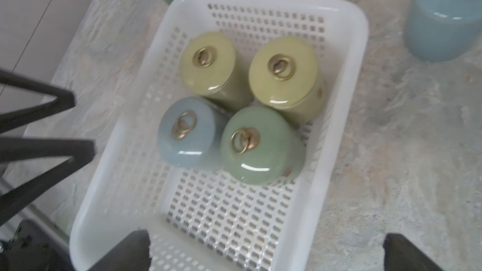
<question>Which is nearer to the fingertips of the gripper, the basket near [230, 231] or the green canister near [262, 148]?</question>
<answer>Looks like the green canister.</answer>
<question>Quick one: is the green jar near [213, 69] leftward of the tool tip? Return a boolean.</question>
<answer>True</answer>
<question>Along the viewing direction, how far away is the green jar near [213, 69]? (in meters)</question>
<answer>Roughly 0.302 m from the viewpoint.</answer>
